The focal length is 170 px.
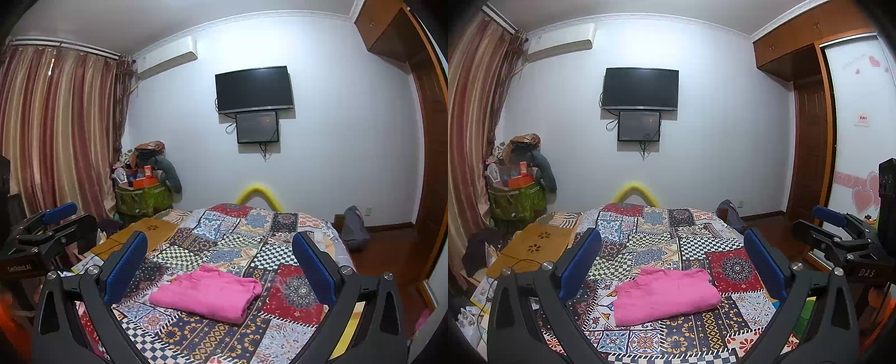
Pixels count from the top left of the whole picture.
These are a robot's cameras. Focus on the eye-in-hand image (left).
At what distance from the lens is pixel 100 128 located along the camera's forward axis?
5.400 feet

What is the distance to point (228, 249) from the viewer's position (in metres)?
0.702

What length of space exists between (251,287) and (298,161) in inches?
55.93

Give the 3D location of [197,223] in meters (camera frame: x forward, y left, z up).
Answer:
(0.966, 0.117, -0.210)

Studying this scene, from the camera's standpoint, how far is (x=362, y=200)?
53.20 inches

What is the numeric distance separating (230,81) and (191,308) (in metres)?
1.773

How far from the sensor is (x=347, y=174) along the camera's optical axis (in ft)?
4.499

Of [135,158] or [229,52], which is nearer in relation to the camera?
[229,52]

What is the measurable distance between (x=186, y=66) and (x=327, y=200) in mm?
2161

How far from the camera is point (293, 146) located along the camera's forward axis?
1512 mm

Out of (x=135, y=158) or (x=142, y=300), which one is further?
(x=135, y=158)

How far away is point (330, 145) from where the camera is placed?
1.378m

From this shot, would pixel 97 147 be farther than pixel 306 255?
Yes

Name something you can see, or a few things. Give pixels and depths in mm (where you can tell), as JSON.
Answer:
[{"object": "patchwork bedspread", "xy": [224, 235], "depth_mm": 849}, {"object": "dark bag", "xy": [354, 227], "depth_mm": 1178}, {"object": "curtain", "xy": [56, 134]}, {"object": "pink garment", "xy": [207, 291], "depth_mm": 386}]

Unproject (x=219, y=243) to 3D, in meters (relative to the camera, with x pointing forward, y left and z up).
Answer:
(0.786, -0.003, -0.270)

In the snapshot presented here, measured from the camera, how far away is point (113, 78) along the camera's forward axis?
5.508ft

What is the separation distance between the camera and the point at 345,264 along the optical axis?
0.492m

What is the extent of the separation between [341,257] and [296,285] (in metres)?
0.322
